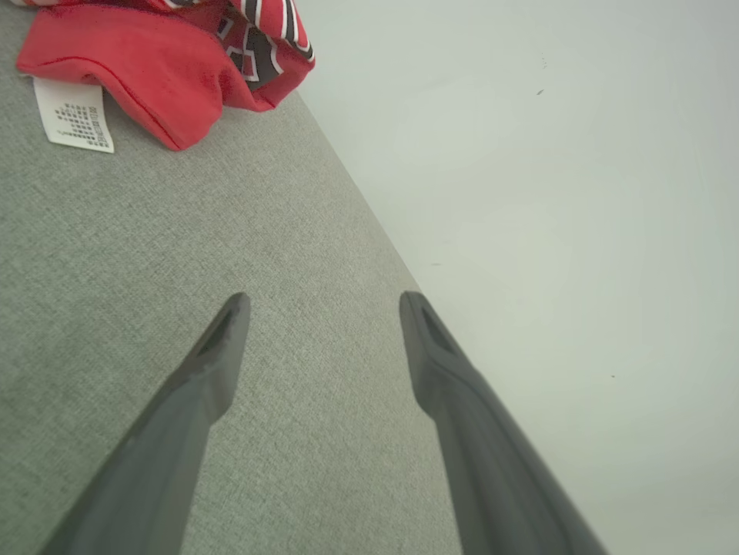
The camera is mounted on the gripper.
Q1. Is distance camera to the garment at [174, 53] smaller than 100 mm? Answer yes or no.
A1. no

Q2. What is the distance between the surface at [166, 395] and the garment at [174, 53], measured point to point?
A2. 164 mm

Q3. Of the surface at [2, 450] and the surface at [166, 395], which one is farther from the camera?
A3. the surface at [2, 450]

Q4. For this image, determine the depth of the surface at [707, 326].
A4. 708 mm

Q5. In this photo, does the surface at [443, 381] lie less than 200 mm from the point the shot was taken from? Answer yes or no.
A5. yes

